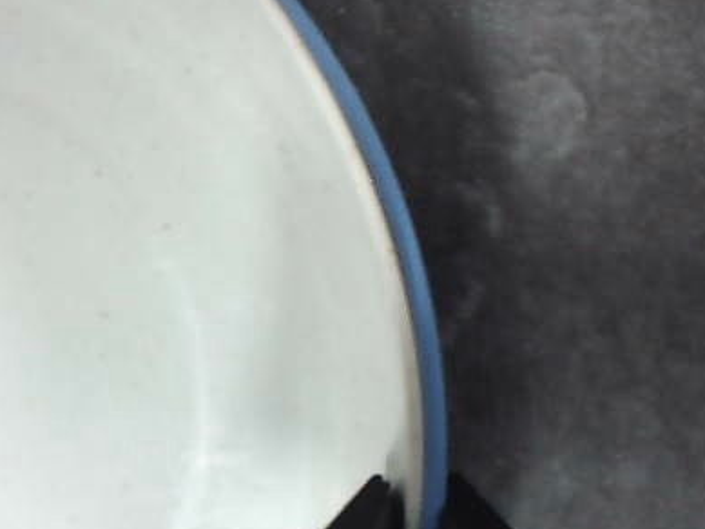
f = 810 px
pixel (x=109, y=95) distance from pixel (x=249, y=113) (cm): 2.7
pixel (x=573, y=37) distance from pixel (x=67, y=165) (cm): 8.8
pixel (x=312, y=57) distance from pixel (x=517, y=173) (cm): 3.9
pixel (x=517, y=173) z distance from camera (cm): 13.3
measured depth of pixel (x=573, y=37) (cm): 13.1
